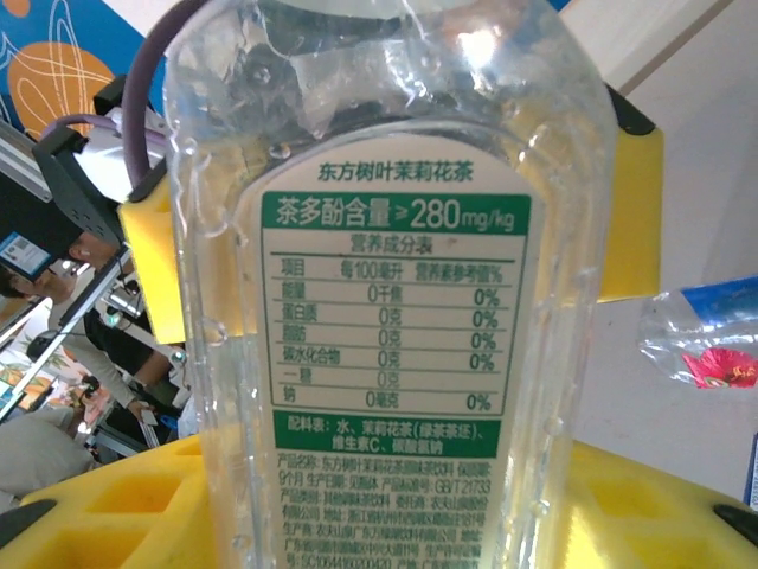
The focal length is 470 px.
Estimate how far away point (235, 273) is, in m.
0.07
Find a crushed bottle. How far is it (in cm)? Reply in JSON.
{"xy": [711, 338], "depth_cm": 26.6}
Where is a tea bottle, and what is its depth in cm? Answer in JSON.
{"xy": [391, 296], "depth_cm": 6.2}
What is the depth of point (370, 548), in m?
0.07
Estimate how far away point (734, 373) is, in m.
0.27
